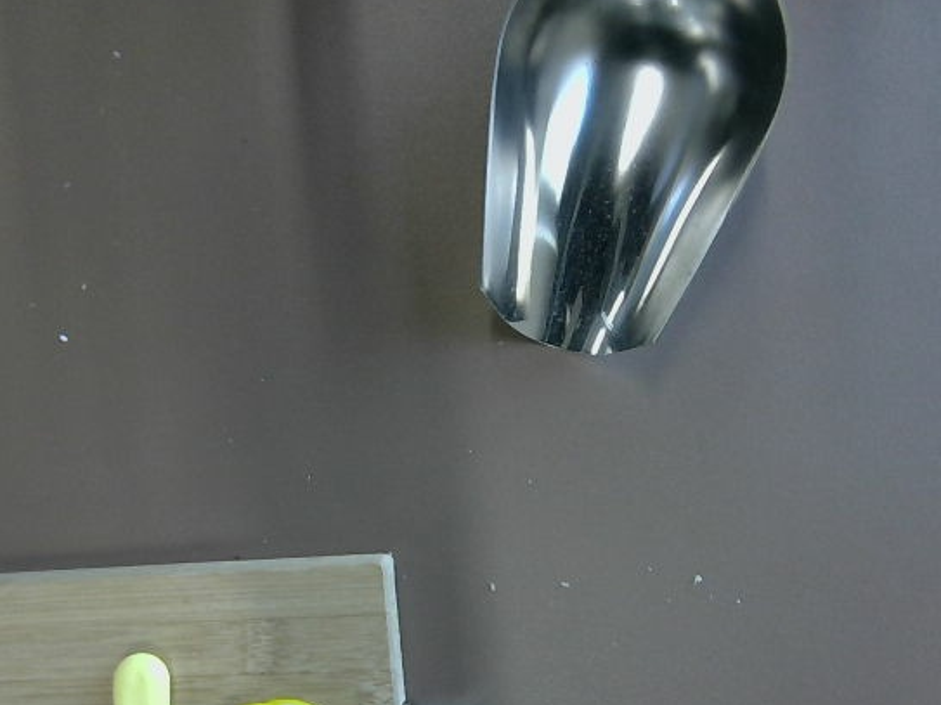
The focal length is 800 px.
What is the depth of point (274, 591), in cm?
31.7
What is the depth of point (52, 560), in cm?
34.2
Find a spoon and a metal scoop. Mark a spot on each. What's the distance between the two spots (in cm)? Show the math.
Spoon: pixel (141, 685), depth ~ 31.5 cm
Metal scoop: pixel (636, 97), depth ~ 28.3 cm
Difference in the image plane ~ 28.9 cm
Depth difference = 31.5 - 28.3 = 3.2 cm
Distance = sqrt(difference in the image plane**2 + depth difference**2) = sqrt(28.9**2 + 3.2**2) = 29.1 cm
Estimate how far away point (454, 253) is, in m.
0.320
